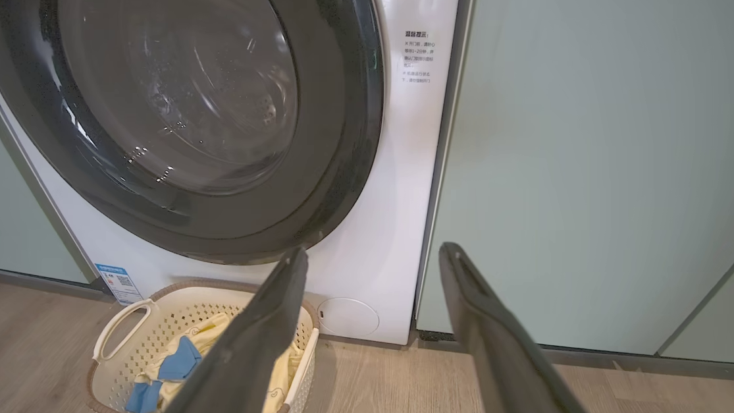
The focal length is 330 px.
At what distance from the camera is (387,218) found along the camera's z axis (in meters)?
0.426

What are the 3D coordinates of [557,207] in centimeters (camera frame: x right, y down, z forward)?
(23.1, 0.1, 38.4)

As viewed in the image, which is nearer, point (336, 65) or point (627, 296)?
point (336, 65)

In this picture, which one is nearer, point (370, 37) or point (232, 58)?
point (370, 37)

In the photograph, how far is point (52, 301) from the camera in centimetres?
70.8

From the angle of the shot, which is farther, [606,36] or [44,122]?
[44,122]

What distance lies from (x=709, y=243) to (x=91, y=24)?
0.802 m

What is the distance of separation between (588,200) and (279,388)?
47.3cm

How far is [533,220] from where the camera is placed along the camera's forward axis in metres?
0.399

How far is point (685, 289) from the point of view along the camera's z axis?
42.9cm

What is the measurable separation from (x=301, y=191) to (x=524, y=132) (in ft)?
0.843

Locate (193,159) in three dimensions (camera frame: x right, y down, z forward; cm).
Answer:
(-23.5, -6.4, 44.0)

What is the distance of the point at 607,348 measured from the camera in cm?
51.8

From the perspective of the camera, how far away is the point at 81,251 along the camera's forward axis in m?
0.604

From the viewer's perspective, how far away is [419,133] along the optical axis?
356 millimetres

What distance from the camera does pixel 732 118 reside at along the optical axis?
0.998 ft

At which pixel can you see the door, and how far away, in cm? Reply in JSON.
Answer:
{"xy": [178, 109], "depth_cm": 41.2}

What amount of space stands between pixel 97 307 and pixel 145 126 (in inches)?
19.91
